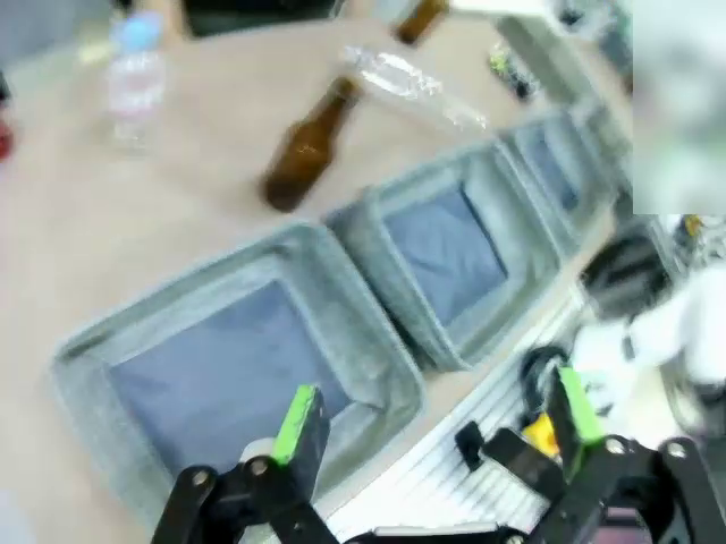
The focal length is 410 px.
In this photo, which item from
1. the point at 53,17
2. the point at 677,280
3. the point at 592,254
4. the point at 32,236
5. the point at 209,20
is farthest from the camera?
the point at 677,280

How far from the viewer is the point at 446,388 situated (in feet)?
1.665

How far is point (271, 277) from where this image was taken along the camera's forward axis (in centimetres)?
42.4

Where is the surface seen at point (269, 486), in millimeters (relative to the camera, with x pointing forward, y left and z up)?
(88, 22, -50)

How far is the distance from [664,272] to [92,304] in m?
2.226

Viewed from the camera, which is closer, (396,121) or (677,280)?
(396,121)

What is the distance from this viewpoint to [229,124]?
0.464 metres

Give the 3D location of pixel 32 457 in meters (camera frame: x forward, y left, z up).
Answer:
(0.264, 0.308, -0.167)

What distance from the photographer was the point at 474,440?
2.171 ft

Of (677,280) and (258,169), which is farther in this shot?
(677,280)

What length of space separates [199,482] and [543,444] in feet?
2.452

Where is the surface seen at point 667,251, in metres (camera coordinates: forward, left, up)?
(1.546, -1.418, 0.127)

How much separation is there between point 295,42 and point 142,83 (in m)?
0.327

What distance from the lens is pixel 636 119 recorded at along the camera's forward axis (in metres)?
1.690

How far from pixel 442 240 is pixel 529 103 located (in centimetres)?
51.1

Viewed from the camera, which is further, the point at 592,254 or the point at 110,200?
the point at 592,254

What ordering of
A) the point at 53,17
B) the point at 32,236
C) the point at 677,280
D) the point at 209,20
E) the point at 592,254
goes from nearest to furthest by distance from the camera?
the point at 32,236, the point at 209,20, the point at 592,254, the point at 53,17, the point at 677,280

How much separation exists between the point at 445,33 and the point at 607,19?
5.198 ft

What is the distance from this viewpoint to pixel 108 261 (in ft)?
1.170

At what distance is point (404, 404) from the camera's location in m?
0.411

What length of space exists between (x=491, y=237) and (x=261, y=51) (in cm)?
44.5

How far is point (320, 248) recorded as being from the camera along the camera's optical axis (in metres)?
0.397

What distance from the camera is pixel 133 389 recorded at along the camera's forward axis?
1.082 feet
